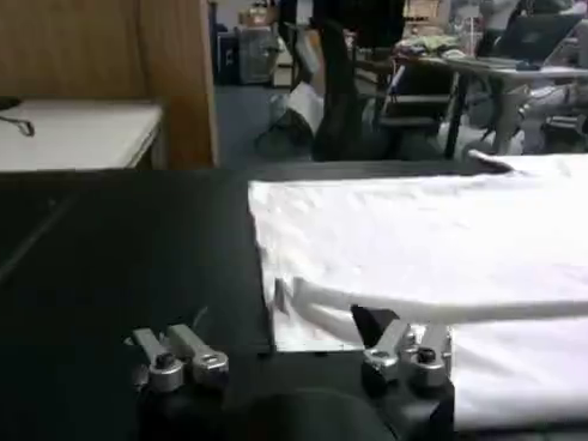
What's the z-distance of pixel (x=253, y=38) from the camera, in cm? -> Around 556.9 centimeters
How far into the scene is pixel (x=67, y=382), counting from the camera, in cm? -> Around 23.9 centimeters
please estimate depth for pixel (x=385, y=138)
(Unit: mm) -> Around 1615 millimeters
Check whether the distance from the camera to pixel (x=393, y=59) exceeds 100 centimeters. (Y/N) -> Y
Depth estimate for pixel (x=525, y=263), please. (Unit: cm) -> Around 37.1 centimeters
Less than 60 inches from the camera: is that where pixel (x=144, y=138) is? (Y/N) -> Y
